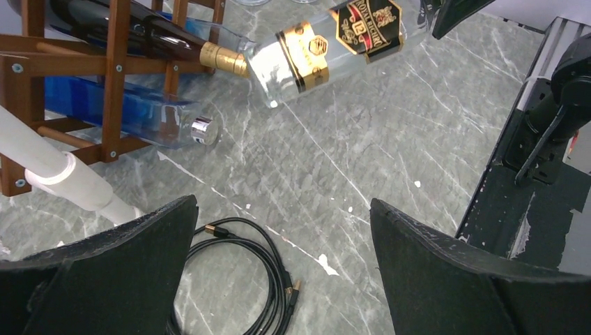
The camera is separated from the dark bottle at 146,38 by 38 cm.
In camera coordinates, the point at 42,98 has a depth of 39 cm.
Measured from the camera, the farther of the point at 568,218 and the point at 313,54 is the point at 568,218.
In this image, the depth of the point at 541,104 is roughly 44 cm.
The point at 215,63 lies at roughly 38 cm from the camera.
